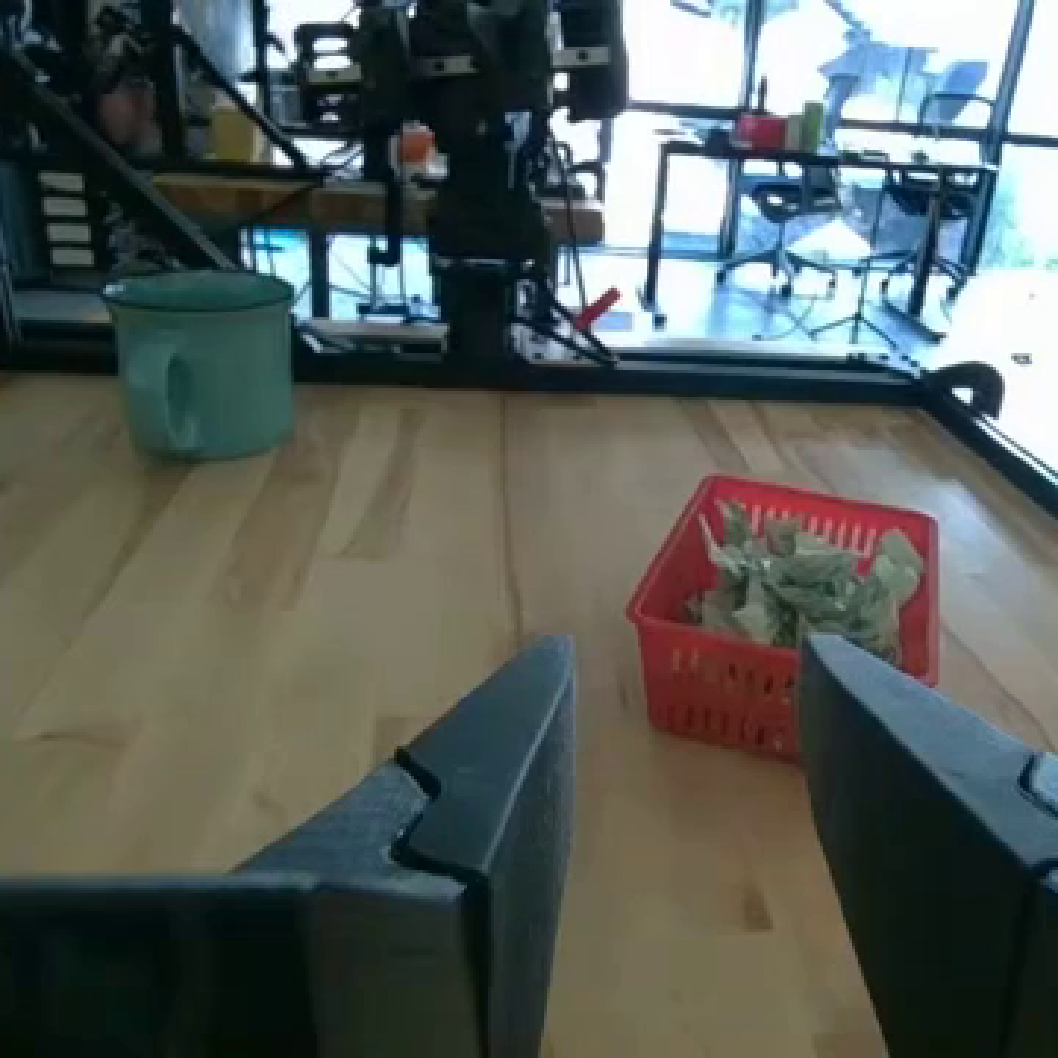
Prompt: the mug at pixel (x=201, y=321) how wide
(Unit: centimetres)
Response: About 9.5 cm.

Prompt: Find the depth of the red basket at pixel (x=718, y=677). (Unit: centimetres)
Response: About 35.5 cm.

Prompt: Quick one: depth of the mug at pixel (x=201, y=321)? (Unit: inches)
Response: About 21.3 in.

